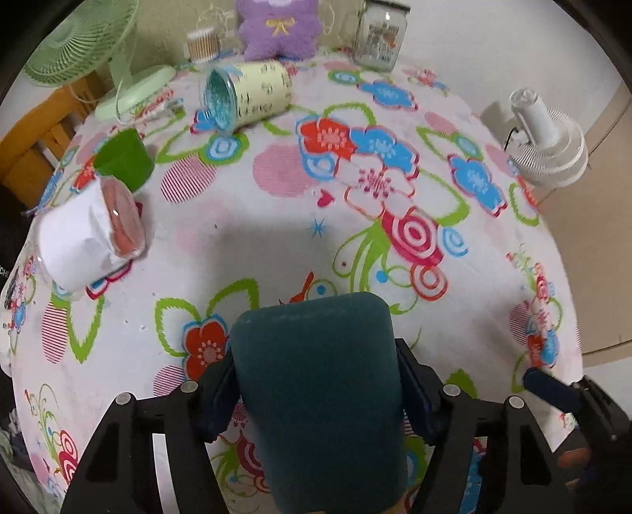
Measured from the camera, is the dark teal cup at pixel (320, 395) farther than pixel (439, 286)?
No
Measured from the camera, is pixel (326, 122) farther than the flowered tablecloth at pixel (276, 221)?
Yes
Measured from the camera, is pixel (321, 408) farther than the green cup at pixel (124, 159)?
No
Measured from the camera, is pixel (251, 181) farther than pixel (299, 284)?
Yes
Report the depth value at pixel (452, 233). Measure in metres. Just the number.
0.178
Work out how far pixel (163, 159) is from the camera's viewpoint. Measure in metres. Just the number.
0.183
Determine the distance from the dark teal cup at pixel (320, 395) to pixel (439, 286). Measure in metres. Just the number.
0.124
